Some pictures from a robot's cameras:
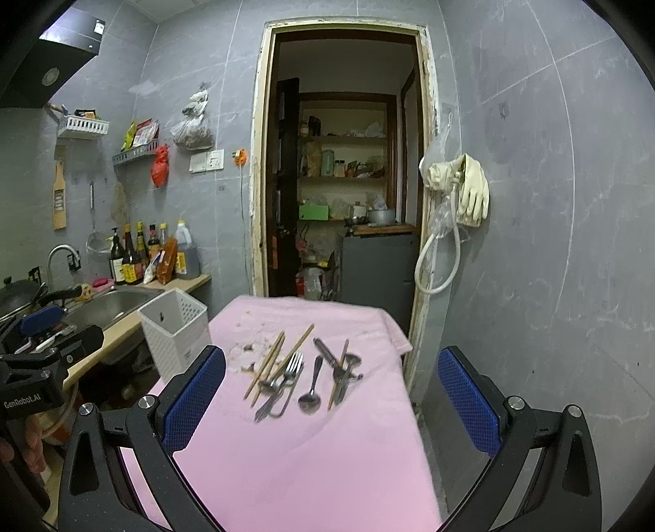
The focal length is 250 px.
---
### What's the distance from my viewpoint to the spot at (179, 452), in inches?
approximately 9.6 inches

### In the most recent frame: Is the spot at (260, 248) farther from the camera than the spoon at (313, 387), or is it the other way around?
the spot at (260, 248)

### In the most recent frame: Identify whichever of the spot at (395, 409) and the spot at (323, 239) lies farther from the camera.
the spot at (323, 239)

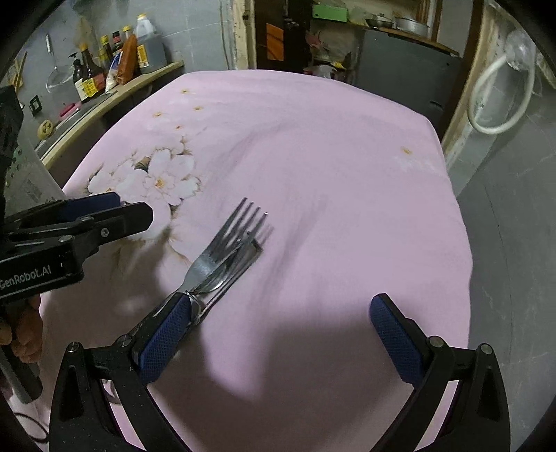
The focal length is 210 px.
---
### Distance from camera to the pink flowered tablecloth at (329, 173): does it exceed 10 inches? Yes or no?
no

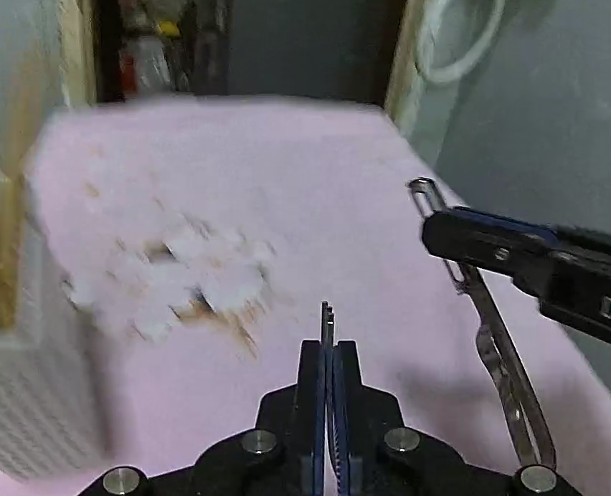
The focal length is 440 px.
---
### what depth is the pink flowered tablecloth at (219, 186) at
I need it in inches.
approximately 17.2 inches

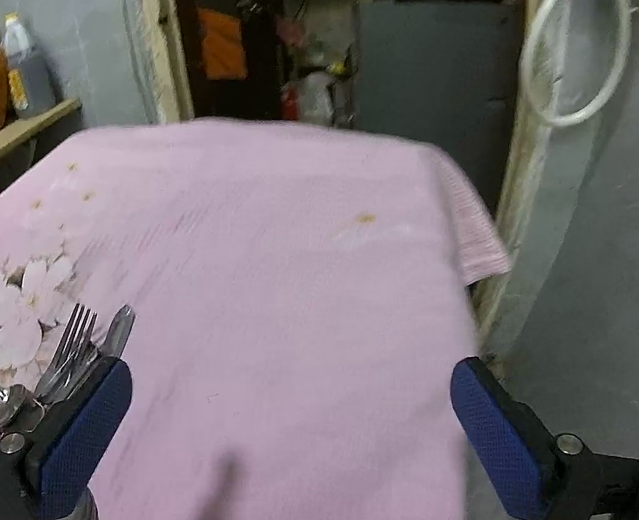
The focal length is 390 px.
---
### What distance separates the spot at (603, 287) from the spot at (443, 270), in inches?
approximately 19.0 inches

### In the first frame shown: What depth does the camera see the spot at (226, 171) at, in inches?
approximately 35.9 inches

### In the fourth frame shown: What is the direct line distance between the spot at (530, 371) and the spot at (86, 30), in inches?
approximately 48.1 inches

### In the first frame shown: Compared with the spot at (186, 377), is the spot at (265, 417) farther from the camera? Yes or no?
yes

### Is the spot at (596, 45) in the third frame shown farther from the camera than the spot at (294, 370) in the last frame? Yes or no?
yes

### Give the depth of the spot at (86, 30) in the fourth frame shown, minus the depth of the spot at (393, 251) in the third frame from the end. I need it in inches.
17.5 inches

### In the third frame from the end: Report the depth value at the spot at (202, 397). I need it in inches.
approximately 3.3 inches

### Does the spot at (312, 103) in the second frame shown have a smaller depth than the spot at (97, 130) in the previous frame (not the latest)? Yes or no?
yes

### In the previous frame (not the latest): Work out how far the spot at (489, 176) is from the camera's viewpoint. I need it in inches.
approximately 35.2 inches

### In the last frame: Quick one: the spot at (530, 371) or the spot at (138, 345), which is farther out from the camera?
the spot at (530, 371)

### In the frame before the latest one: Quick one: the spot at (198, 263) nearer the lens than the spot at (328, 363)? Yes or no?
no

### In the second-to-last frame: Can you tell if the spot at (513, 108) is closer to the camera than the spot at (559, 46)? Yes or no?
no

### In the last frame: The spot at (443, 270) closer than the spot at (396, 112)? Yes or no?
yes

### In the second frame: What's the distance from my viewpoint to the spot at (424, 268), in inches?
approximately 4.8 inches

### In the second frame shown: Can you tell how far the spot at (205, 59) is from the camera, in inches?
approximately 19.3 inches

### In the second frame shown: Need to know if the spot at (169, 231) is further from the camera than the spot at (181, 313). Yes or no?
yes

